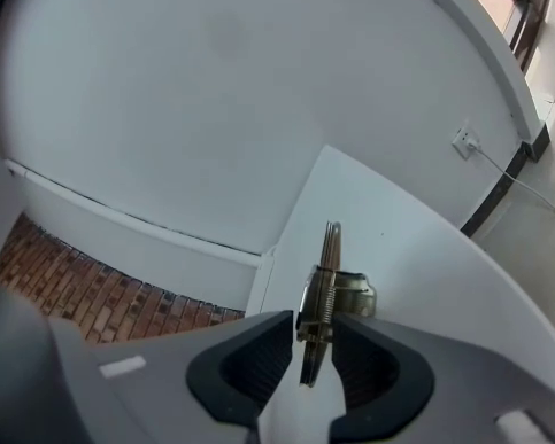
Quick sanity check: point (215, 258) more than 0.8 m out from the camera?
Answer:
No.
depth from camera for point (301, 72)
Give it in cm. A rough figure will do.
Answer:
29
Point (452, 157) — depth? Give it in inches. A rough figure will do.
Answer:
13
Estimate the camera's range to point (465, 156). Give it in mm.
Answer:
309
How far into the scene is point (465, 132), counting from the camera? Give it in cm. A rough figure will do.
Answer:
27
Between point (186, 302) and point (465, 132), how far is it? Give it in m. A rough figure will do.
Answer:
1.23
